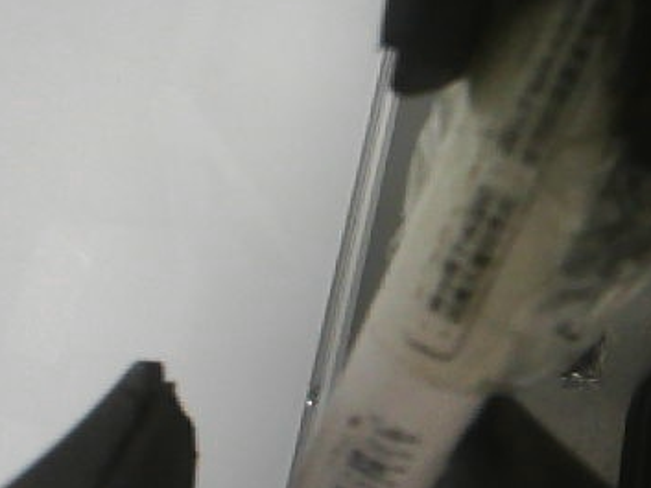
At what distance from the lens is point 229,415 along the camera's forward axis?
36.1 cm

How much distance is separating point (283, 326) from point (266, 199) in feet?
0.180

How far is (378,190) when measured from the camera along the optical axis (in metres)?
0.434

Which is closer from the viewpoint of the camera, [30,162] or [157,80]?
[30,162]

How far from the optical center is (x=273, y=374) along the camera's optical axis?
1.246ft

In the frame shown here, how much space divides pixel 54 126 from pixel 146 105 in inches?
1.57

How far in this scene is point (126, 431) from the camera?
3.76 inches

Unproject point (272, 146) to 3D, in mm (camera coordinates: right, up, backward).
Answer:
(-23, 41, -379)

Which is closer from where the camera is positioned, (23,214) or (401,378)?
(401,378)

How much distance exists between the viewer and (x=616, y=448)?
1.036m

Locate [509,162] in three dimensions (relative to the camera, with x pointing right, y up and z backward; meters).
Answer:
(0.016, 0.007, -0.078)

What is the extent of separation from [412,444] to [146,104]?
0.261 m

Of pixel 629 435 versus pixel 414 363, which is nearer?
pixel 414 363

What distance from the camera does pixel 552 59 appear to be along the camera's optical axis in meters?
0.072

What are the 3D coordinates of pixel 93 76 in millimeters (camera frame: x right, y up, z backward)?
(-81, 58, -313)

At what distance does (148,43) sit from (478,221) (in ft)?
0.889

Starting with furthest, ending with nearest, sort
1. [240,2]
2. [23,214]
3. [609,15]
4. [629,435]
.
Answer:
1. [629,435]
2. [240,2]
3. [23,214]
4. [609,15]

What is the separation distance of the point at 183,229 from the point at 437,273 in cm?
26.6

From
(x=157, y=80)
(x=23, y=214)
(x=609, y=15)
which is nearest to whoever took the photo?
(x=609, y=15)

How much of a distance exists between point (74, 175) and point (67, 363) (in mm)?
64

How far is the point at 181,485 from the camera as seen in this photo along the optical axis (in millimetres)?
107

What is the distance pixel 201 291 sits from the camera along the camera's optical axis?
1.148 ft

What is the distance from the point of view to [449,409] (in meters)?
0.089
